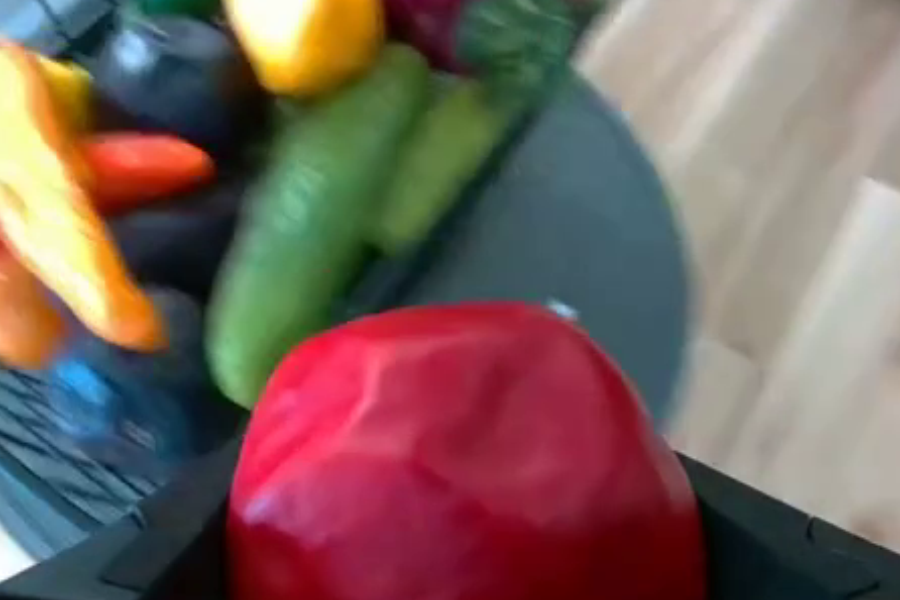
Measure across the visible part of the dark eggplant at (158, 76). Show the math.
Physical size ≈ 6.5 cm
Edge pixels: (93, 60), (267, 105)
Size in the image = sqrt((267 - 93)^2 + (105 - 60)^2) = 180 px
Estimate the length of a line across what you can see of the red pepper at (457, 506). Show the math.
Physical size ≈ 5.5 cm
Edge pixels: (231, 506), (695, 506)
Size in the image = 695 - 231 = 464 px
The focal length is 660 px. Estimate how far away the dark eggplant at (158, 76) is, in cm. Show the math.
Distance from the camera = focal length * physical size / size in the image = 660 * 6.5 / 180 = 23.8 cm
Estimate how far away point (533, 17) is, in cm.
22.6
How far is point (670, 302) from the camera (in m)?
0.32
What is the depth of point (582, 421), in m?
0.07
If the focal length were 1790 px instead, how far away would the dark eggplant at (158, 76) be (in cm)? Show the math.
Distance from the camera = focal length * physical size / size in the image = 1790 * 6.5 / 180 = 64.6 cm
